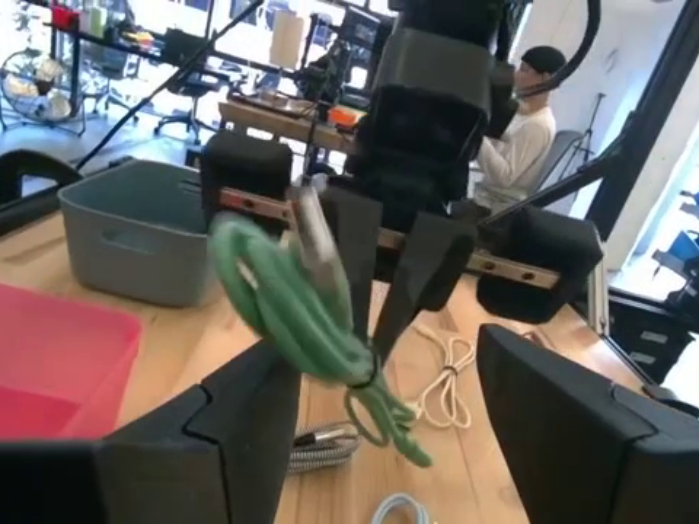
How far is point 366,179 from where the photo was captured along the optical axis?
0.221 meters

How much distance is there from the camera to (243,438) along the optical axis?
6.7 cm

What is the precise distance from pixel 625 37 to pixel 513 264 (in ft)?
14.582

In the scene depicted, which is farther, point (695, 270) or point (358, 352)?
point (695, 270)

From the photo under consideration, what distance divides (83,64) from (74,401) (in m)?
4.712

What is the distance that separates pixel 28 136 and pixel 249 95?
2.615 m

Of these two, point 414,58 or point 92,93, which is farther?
point 92,93

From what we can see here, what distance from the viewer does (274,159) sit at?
208 millimetres

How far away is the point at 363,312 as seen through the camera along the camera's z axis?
181 mm

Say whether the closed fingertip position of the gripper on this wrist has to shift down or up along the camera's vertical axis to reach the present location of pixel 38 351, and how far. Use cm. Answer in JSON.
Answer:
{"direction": "down", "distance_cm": 3.3}

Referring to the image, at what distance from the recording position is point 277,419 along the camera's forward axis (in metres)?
0.084

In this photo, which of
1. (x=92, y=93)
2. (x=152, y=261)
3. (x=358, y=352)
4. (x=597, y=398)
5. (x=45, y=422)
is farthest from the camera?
(x=92, y=93)

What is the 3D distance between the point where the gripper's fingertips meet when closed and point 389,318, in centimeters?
8.6

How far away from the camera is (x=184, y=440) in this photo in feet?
0.189

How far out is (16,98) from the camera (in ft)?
12.491

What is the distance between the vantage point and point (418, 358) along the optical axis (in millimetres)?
464

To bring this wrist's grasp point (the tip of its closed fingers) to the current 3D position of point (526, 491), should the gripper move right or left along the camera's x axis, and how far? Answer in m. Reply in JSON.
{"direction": "right", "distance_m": 0.022}

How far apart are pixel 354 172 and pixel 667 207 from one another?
5.168 meters

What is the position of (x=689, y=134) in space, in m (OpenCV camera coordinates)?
(2.792, -1.045, 3.839)

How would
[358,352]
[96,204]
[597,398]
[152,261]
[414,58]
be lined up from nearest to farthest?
[597,398] → [358,352] → [414,58] → [152,261] → [96,204]

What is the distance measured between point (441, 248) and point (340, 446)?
17.2cm

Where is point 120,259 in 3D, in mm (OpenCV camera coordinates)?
(-193, -2, 396)

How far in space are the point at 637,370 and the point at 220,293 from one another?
507mm

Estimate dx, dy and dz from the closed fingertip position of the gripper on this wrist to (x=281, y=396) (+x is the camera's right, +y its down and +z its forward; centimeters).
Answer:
(-2.3, 0.4, -2.4)

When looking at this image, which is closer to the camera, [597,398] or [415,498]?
[597,398]

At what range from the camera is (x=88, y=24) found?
3.583 metres

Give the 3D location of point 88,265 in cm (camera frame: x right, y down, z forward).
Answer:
(-22.4, 0.3, 40.3)
